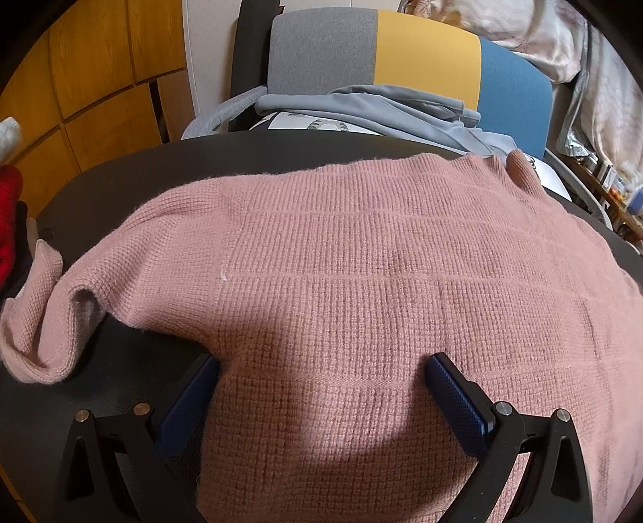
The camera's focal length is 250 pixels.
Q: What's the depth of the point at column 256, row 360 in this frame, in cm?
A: 10.5 cm
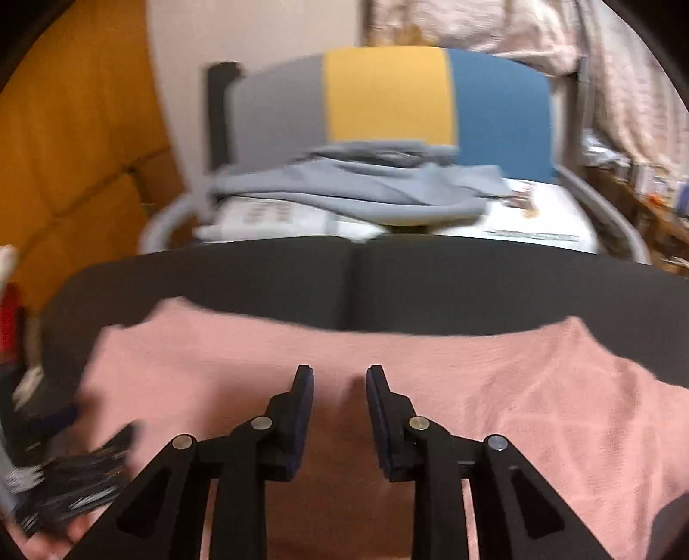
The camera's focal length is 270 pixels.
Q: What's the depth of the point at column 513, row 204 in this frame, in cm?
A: 50.4 cm
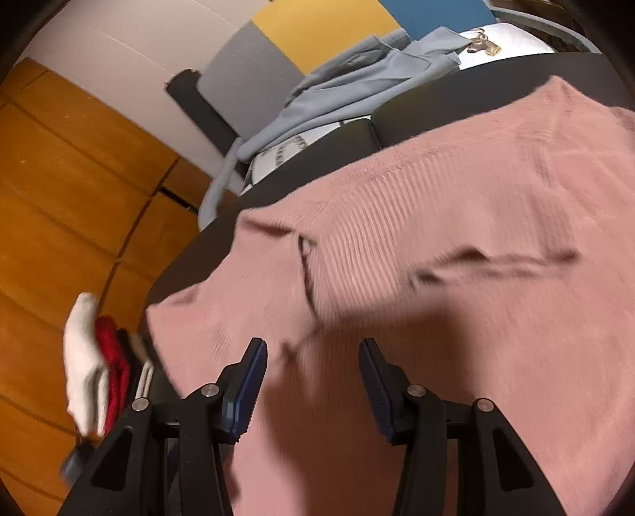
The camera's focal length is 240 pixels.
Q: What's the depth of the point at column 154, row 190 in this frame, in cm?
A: 97.7 cm
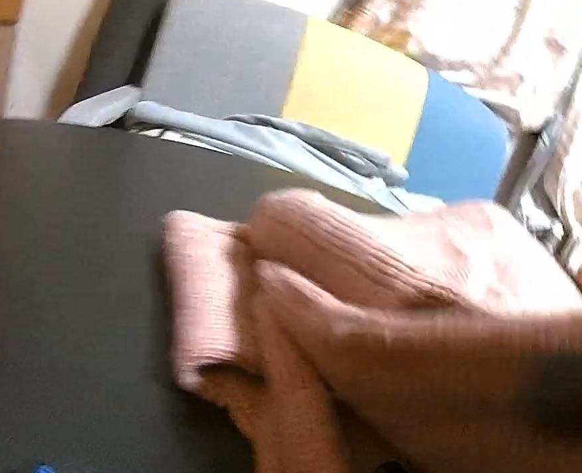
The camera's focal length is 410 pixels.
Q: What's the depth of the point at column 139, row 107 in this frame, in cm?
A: 86.6 cm
